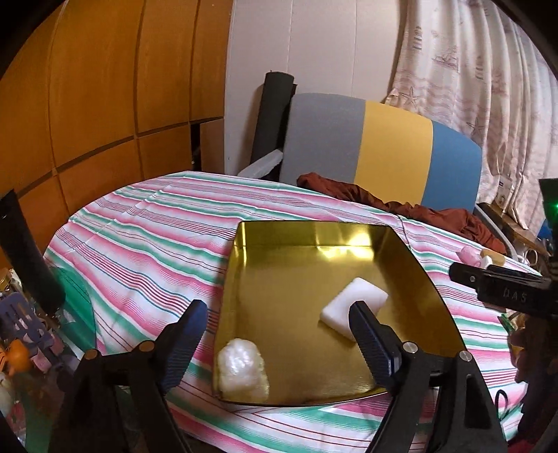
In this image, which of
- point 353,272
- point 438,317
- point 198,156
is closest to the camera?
point 438,317

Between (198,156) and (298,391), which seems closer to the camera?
(298,391)

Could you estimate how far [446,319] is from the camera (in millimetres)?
196

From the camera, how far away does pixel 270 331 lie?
0.784ft

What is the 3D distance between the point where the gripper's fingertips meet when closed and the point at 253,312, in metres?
0.14

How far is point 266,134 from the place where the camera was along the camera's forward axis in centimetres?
108.6

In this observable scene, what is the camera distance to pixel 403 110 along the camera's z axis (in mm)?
800

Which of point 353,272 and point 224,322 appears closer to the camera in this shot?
point 224,322

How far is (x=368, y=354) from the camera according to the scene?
8.0 centimetres

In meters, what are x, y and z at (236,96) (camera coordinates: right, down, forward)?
(-0.265, -0.978, 1.163)

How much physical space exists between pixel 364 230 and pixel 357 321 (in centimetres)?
29.8

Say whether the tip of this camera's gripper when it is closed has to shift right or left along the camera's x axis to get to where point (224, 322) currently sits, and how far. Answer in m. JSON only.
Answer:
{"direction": "left", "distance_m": 0.055}

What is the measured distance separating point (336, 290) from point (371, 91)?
123.4 cm

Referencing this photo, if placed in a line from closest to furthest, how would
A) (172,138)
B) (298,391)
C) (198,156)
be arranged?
(298,391), (172,138), (198,156)

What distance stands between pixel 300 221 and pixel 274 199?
0.644ft

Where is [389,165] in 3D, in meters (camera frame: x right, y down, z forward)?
(0.548, -0.380, 0.893)

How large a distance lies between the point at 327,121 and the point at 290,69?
48.5cm

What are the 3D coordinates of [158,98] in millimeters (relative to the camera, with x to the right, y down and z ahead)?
(-519, -633, 667)

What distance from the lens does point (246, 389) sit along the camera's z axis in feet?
0.52

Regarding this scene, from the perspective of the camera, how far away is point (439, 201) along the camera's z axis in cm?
87.0

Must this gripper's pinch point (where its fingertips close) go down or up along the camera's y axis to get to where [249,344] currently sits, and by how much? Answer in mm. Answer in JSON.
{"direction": "down", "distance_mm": 63}

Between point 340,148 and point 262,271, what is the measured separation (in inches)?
34.09

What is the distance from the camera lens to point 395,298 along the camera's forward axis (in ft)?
0.93

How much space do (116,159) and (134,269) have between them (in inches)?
23.40

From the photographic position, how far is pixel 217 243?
37.7 centimetres

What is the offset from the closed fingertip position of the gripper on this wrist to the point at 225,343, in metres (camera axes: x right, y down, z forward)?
(-0.053, 0.070, 0.071)
